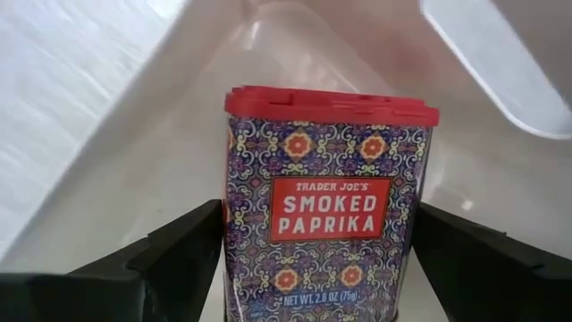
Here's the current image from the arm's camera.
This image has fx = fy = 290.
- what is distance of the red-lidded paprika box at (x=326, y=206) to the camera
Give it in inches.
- approx. 3.4 in
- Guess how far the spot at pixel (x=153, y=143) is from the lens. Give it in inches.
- approx. 4.8 in
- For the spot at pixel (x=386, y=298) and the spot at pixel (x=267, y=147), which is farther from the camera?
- the spot at pixel (x=386, y=298)
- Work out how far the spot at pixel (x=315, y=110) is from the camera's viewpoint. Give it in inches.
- approx. 3.1 in
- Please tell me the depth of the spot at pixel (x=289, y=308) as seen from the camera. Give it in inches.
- approx. 3.7 in
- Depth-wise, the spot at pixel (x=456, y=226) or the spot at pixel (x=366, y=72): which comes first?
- the spot at pixel (x=456, y=226)
